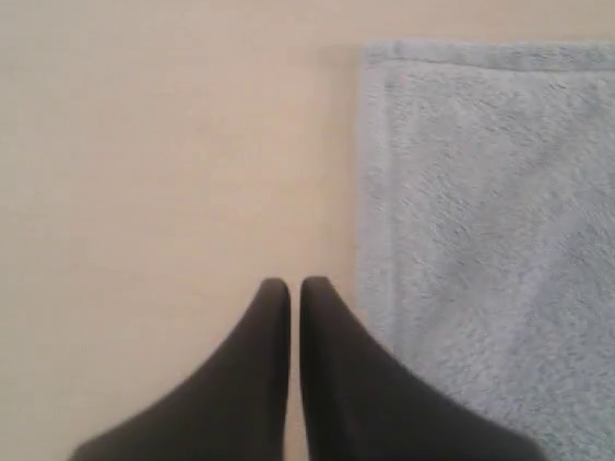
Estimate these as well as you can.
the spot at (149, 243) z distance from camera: 11.4 inches
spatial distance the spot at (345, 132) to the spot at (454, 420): 9.9 inches
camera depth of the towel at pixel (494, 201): 10.9 inches
